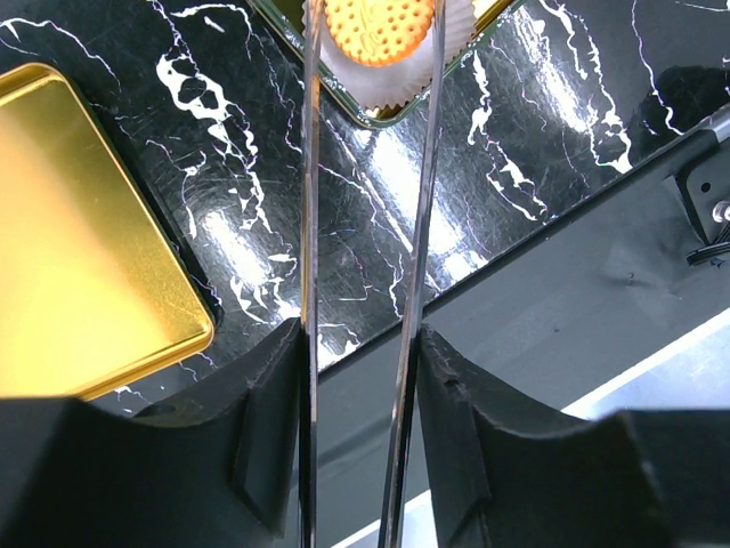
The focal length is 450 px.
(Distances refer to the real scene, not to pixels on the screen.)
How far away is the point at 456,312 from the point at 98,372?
0.23m

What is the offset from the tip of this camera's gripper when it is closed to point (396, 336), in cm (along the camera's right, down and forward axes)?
(2.1, 1.9, 14.4)

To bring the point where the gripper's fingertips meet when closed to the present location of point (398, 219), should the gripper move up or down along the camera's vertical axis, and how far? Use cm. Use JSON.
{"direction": "up", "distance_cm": 5.5}

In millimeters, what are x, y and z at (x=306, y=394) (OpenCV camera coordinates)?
(-19, 36, 138)

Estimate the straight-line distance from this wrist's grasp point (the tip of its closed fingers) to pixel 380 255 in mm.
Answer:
133

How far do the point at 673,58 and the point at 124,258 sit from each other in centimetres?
34.4

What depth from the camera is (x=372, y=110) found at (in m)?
0.22

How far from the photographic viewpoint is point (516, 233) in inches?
11.03

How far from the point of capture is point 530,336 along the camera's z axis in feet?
0.98

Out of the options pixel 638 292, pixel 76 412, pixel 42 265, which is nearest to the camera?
pixel 76 412

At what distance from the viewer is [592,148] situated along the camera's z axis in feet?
0.88

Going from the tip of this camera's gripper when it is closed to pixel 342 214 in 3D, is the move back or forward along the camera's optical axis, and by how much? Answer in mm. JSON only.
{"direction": "forward", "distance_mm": 119}

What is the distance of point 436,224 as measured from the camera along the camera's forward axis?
0.27 metres

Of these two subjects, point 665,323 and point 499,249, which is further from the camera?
point 665,323

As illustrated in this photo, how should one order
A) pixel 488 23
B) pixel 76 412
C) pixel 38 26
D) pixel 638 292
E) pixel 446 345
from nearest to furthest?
pixel 76 412 → pixel 446 345 → pixel 488 23 → pixel 38 26 → pixel 638 292

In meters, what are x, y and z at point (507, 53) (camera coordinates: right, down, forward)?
(0.079, -0.127, 0.249)

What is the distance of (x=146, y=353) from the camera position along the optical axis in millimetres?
283

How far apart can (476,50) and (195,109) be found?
0.16 metres

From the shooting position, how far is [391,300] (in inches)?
11.29

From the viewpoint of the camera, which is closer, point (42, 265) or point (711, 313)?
point (42, 265)

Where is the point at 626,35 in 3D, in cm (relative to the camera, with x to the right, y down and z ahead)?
(14.8, -13.8, 25.1)

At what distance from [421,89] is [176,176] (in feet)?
0.48

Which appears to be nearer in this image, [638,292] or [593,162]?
[593,162]

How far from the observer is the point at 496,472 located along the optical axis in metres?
0.06

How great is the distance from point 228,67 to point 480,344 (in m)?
0.23

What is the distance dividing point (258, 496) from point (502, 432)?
0.175 ft

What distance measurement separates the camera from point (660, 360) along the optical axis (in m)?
0.31
